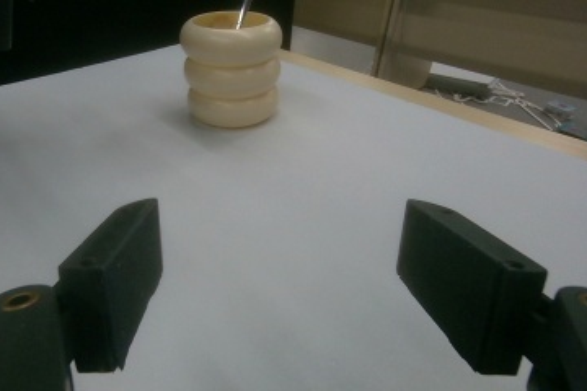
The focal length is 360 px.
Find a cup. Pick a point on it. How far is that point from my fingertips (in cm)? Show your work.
Where the fingertips would meet: pixel (275, 215), depth ≈ 11.2 cm
Cup: pixel (232, 67), depth ≈ 33.8 cm
Ahead = object depth - fingertip depth = 33.8 - 11.2 = 22.6 cm
Right of the fingertips ≈ -2.3 cm
Down from the fingertips ≈ -12.8 cm
Straight-line distance = √(ahead² + right² + down²) = √(22.6² + (-2.3)² + (-12.8)²) = 26.1 cm
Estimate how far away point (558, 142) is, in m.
0.402
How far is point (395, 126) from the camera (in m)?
0.387
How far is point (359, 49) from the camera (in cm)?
209.9
